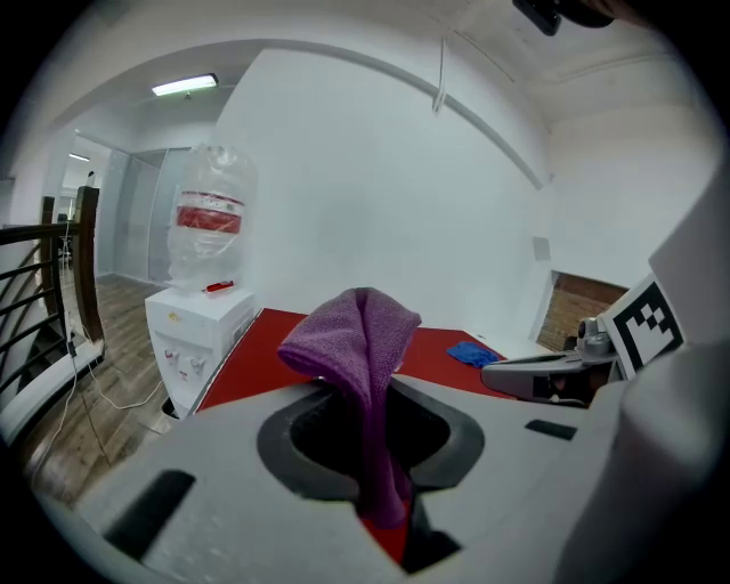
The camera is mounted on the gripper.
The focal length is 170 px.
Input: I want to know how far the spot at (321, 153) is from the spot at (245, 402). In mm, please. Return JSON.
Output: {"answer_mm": 847}
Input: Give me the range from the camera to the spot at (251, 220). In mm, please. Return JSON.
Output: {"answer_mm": 601}
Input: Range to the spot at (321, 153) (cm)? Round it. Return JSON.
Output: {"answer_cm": 60}
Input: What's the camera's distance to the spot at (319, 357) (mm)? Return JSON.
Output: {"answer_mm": 81}
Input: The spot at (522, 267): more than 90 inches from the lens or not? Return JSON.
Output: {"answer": false}
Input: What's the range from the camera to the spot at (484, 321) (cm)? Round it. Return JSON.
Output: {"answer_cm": 112}
